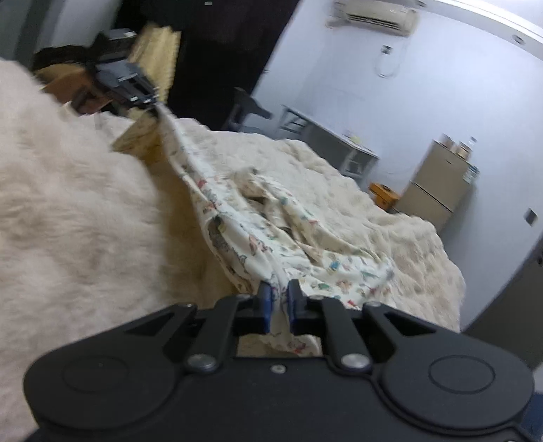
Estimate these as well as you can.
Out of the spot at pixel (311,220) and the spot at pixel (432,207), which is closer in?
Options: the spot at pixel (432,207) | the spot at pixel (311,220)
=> the spot at pixel (311,220)
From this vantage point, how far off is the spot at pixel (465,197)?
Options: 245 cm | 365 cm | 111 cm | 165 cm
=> 165 cm
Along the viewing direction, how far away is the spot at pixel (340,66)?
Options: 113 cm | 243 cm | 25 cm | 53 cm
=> 243 cm
